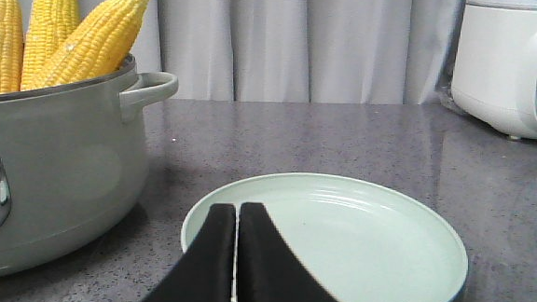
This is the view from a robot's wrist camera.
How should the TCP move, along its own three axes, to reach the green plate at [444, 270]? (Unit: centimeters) It's 13.5 cm right, 12.7 cm down and 14.6 cm forward.
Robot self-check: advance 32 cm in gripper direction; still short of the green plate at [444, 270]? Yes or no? No
